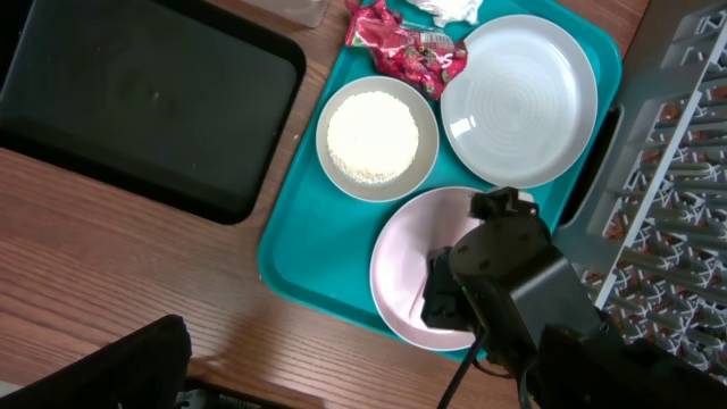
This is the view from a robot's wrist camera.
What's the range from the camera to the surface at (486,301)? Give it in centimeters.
20.4 centimeters from the camera.
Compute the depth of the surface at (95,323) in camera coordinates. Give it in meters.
About 0.379 meters from the camera.
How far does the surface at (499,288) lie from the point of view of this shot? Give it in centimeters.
18.4 centimeters or so.
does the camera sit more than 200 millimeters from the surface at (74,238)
yes
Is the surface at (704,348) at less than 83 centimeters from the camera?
yes
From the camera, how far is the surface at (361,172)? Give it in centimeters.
Somewhere near 39.4 centimeters.
